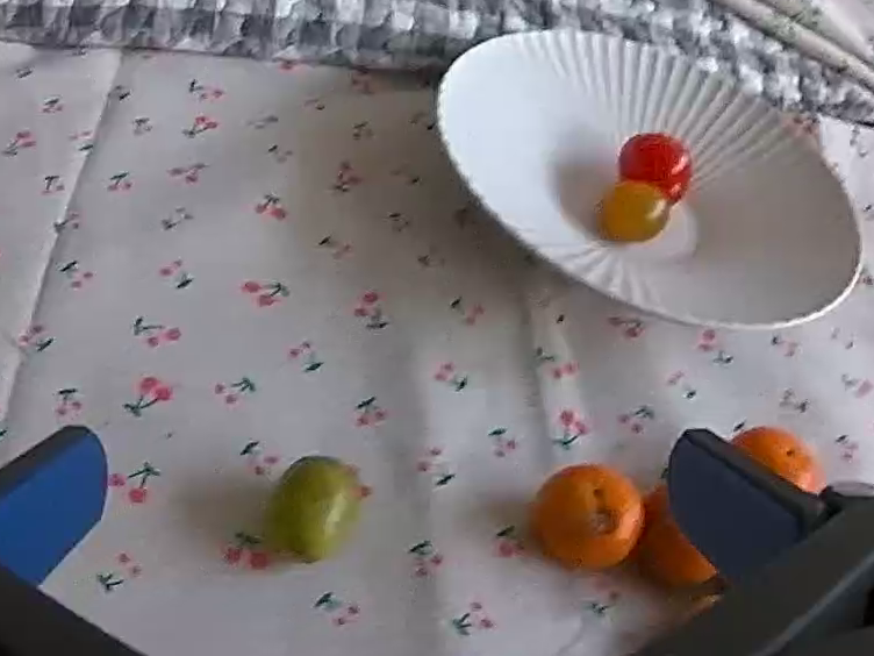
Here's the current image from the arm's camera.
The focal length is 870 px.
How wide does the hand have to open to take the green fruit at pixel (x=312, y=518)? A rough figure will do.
Around 26 mm.
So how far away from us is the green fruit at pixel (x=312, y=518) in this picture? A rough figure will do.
Around 245 mm.
